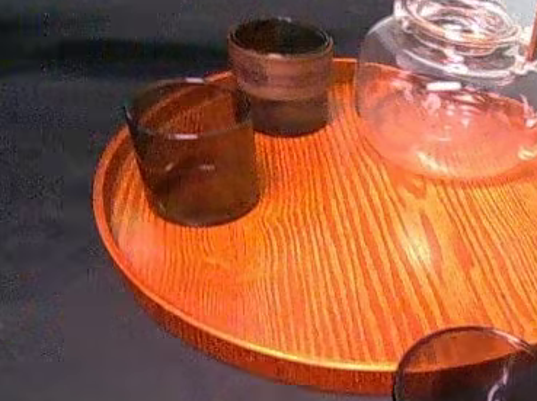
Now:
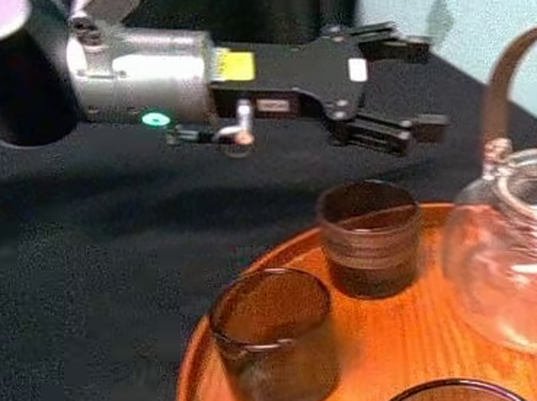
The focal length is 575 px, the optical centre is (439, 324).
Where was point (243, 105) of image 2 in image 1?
out of view
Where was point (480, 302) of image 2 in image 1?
[394, 131]
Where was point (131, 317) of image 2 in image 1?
[26, 148]
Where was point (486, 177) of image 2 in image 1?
[396, 14]
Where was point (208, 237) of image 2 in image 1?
[103, 82]
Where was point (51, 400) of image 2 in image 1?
out of view
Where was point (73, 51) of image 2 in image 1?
out of view
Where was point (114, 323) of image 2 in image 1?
[6, 152]
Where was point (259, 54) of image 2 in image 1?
out of view
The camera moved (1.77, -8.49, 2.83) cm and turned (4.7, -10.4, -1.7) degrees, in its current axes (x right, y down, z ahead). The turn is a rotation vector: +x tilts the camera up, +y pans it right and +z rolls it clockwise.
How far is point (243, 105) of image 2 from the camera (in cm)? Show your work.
In image 1: out of view, so can't triangulate
Depth ≈ 36.9 cm
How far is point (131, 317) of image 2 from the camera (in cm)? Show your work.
In image 1: (26, 148)
Lens distortion: too large to triangulate
Depth ≈ 39.5 cm
